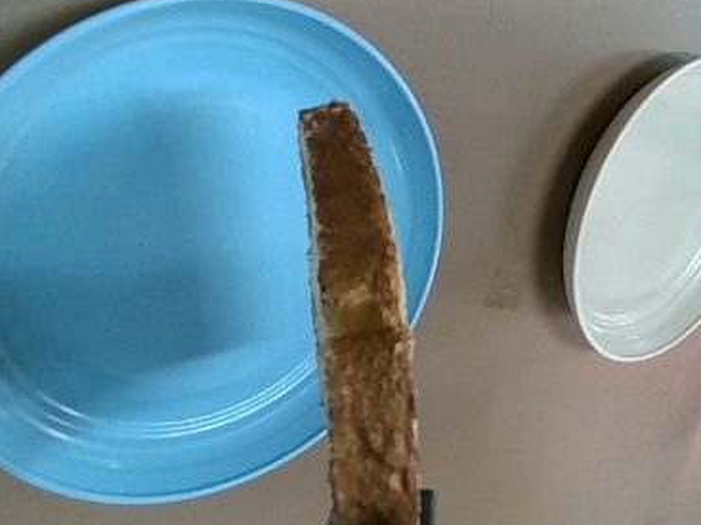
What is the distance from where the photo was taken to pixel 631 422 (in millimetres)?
546

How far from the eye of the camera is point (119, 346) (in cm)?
28.9

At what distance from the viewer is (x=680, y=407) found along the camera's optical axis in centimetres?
58.4

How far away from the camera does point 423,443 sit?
0.419 meters

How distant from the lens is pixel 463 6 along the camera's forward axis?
1.063 ft

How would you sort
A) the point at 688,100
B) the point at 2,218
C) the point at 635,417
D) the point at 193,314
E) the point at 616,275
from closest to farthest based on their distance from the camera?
1. the point at 2,218
2. the point at 193,314
3. the point at 688,100
4. the point at 616,275
5. the point at 635,417

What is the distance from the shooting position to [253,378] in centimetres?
32.8

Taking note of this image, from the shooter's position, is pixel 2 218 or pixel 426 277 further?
pixel 426 277

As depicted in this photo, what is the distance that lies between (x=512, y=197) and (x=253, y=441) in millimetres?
179

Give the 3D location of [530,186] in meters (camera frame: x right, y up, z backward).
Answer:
(0.097, 0.041, -0.390)

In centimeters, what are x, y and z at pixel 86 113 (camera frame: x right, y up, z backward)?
(-8.5, 4.9, -25.1)

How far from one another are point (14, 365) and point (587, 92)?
29.8 centimetres

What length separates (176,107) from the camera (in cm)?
26.7

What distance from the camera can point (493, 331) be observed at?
16.43 inches

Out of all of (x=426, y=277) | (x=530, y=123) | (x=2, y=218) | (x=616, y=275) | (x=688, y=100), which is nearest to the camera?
(x=2, y=218)

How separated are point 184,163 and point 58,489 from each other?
125 mm

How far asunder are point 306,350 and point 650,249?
0.836ft

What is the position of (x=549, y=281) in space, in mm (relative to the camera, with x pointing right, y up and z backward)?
(118, -11, -429)

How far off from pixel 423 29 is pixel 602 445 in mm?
357

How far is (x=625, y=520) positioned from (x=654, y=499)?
3.8 cm

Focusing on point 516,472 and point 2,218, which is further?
point 516,472

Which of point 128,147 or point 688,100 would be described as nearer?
point 128,147

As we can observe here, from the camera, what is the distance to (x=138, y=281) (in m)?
0.285
